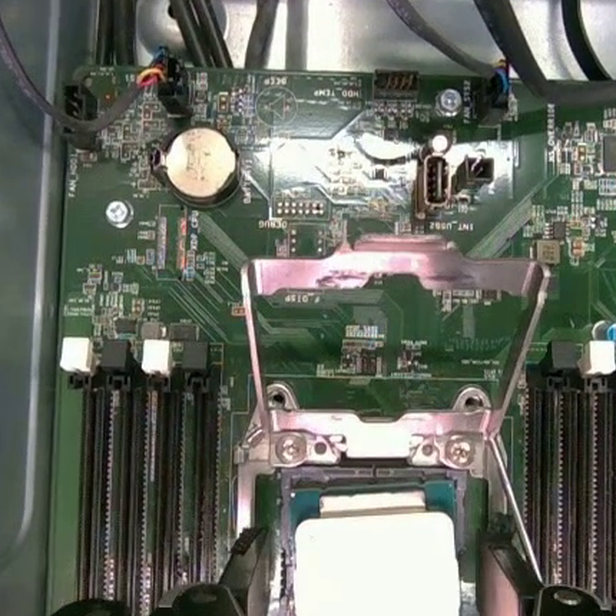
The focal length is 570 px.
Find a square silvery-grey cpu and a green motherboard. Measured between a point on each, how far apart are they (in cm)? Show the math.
Square silvery-grey cpu: pixel (374, 578), depth ≈ 15.0 cm
Green motherboard: pixel (343, 161), depth ≈ 16.6 cm
Gap in the image plane ≈ 11.5 cm
Depth gap = 16.6 - 15.0 = 1.6 cm
Straight-line distance = sqrt(gap in the image plane^2 + depth gap^2) = sqrt(11.5^2 + 1.6^2) = 11.6 cm
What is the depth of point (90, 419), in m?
0.157
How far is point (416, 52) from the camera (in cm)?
18.2
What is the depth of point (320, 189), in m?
0.166
